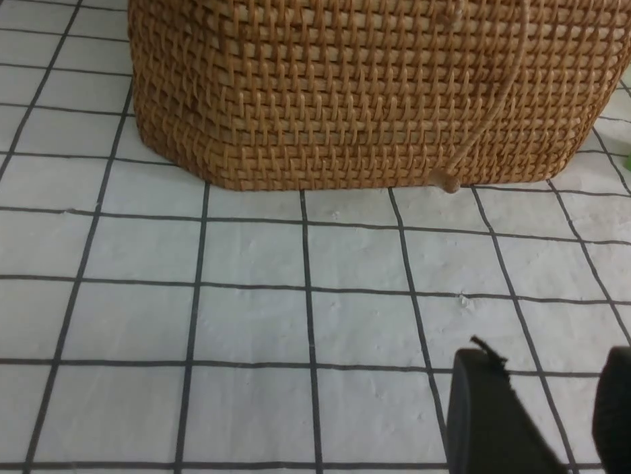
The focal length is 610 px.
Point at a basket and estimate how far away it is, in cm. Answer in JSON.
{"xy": [384, 90], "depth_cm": 27.1}
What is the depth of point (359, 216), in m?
0.300
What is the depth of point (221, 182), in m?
0.296
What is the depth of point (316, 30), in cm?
24.5
